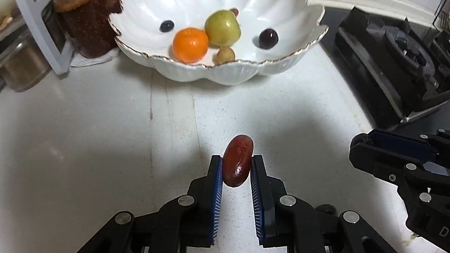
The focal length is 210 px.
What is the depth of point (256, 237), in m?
0.15
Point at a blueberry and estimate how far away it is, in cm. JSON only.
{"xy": [166, 25], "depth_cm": 28.0}
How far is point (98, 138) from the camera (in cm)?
19.2
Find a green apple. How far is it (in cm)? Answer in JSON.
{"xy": [222, 28], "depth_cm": 23.9}
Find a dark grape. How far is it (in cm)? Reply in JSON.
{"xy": [268, 38], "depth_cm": 25.9}
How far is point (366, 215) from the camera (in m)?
0.16
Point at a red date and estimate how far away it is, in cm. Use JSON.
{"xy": [238, 164], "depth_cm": 11.4}
